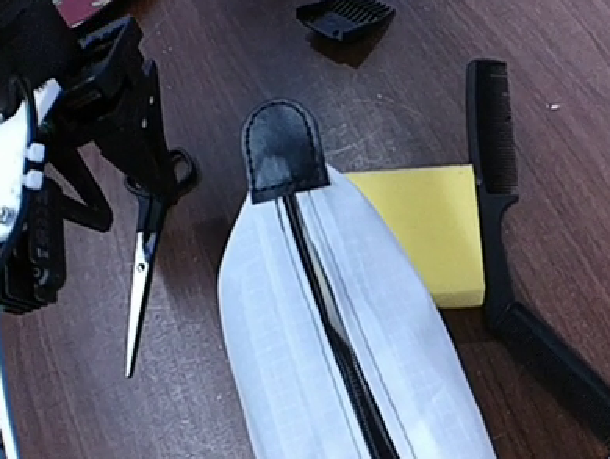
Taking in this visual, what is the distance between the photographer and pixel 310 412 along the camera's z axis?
6.73 inches

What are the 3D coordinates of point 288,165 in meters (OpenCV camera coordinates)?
(-0.006, -0.024, 0.201)

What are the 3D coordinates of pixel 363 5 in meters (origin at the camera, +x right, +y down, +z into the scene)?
(0.040, -0.167, 0.371)

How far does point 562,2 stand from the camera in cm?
34.0

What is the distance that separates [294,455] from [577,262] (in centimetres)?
18.8

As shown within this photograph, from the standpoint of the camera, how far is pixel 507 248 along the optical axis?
276 millimetres

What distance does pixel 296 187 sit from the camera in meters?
0.200

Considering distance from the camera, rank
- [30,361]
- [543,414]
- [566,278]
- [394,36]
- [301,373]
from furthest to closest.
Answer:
[394,36]
[30,361]
[566,278]
[543,414]
[301,373]

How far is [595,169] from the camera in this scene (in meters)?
0.281

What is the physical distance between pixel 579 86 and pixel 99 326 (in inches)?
13.65

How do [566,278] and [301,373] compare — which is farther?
[566,278]

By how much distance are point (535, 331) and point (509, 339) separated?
0.015 meters

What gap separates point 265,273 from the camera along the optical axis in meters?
0.192

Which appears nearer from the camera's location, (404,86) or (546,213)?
(546,213)

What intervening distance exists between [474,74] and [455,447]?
248mm

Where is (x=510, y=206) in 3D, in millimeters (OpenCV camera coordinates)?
(116, -14, 285)

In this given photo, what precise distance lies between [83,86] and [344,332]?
151mm

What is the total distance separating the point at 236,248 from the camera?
0.200 metres

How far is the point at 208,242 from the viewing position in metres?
0.325

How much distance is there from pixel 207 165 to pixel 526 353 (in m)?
0.230

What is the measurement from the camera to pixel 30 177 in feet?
0.614

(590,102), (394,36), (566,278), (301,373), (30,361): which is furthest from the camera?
(394,36)

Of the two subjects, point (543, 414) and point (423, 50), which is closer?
point (543, 414)
